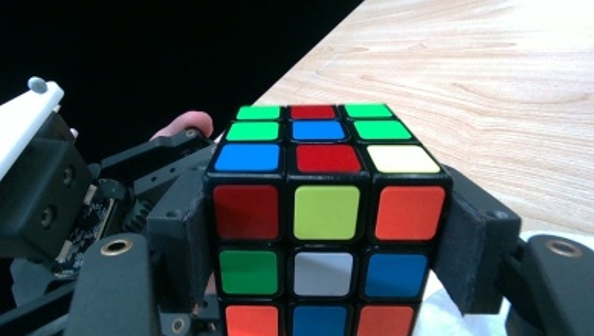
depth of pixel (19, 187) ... 0.112 m.
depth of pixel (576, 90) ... 0.232 m.
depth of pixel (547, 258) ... 0.062 m.
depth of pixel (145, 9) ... 0.876 m.
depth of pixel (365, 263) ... 0.085 m.
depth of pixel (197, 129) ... 0.176 m.
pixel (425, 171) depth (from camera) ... 0.077 m.
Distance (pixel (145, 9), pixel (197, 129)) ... 0.885 m.
